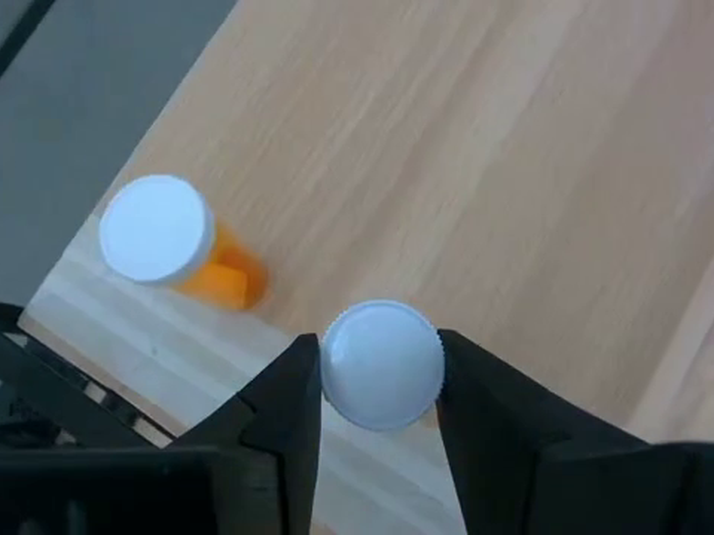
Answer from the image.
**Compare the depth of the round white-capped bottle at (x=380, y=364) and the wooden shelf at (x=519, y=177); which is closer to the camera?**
round white-capped bottle

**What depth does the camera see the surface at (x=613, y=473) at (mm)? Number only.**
48

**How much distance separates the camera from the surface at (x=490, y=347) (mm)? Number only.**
153

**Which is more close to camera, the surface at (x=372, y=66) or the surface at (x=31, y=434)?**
surface at (x=372, y=66)

